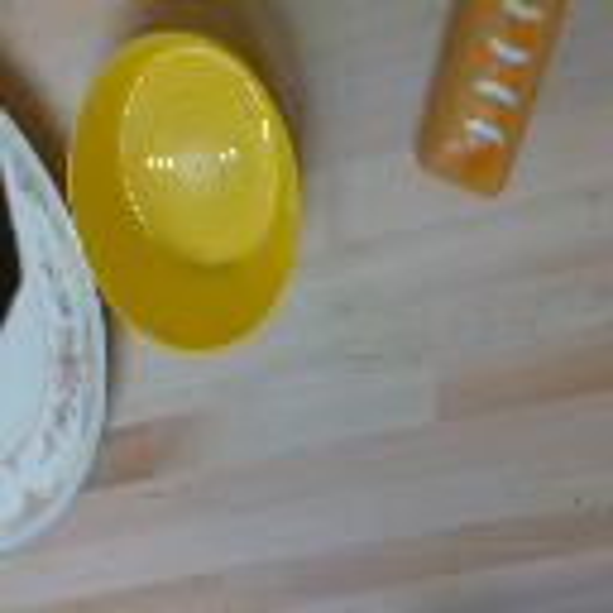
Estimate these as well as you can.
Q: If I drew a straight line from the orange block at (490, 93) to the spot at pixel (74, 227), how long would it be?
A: about 0.203 metres
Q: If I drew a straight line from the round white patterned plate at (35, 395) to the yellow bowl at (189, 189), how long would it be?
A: about 0.134 metres
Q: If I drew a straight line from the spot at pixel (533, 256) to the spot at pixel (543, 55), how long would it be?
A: about 0.093 metres
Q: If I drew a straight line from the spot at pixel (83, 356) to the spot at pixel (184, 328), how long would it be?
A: about 0.068 metres
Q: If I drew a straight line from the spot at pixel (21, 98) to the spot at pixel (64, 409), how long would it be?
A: about 0.132 metres
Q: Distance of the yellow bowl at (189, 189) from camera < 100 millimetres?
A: no
